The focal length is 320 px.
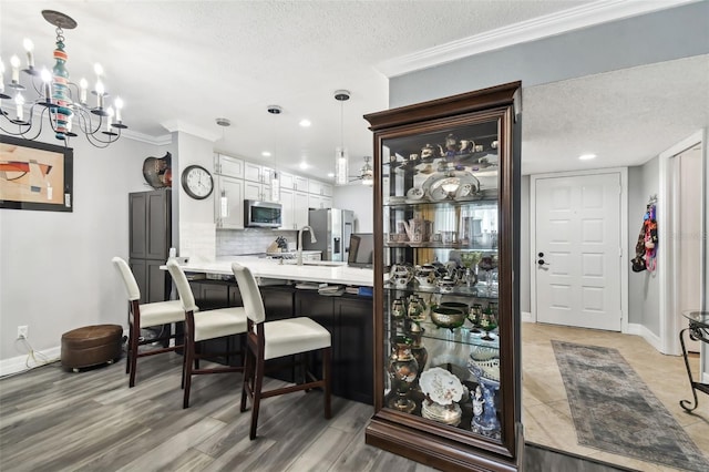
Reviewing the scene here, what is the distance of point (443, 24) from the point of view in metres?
1.88

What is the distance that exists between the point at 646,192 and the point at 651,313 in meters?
0.88

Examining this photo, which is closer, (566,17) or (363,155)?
(566,17)

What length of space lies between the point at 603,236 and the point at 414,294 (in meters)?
1.63

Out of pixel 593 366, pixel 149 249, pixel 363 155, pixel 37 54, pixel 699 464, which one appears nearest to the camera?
pixel 699 464

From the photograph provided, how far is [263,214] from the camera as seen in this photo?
508 centimetres

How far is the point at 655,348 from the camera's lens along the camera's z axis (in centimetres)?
228

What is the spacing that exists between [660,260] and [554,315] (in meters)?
0.96

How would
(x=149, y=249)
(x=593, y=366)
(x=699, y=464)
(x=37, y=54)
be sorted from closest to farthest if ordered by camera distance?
(x=699, y=464), (x=37, y=54), (x=593, y=366), (x=149, y=249)

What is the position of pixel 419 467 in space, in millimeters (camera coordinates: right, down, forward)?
(350, 1249, 1727)

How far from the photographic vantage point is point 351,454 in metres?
1.80

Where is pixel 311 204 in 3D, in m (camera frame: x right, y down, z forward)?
(-0.85, -0.63, 6.40)

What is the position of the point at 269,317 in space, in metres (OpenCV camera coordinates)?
(-0.74, 0.71, 2.78)

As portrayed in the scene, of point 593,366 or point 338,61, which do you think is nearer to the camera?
point 338,61

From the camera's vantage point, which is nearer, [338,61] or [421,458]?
[421,458]

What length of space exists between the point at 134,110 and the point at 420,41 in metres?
2.79

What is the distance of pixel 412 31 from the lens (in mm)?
1936

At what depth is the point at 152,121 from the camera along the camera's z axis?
135 inches

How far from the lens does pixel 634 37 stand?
169cm

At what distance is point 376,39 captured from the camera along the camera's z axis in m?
2.00

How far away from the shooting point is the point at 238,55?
86.3 inches

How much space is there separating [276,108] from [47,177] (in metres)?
2.35

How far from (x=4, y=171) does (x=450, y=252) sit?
3.90 meters
